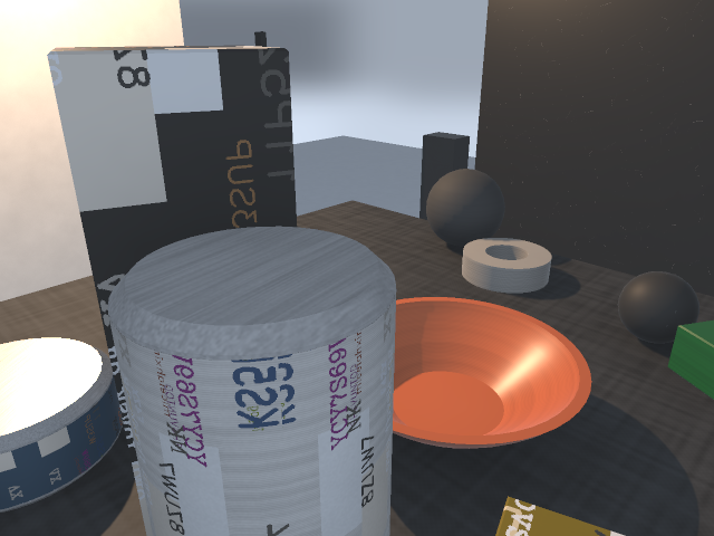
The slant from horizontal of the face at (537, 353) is 43 deg.
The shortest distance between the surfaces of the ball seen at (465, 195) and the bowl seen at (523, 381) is 5.8 in.
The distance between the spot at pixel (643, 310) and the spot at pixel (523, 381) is 3.9 in.
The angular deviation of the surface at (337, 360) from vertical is 0 deg.
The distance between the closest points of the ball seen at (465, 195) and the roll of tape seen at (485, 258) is 0.3 in.
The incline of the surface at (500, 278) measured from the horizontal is 90 deg.
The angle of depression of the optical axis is 23 deg.
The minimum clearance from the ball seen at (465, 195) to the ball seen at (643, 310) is 5.2 in.
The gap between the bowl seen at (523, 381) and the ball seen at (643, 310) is 2.8 in.
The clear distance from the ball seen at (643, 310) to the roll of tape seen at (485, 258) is 2.5 in.
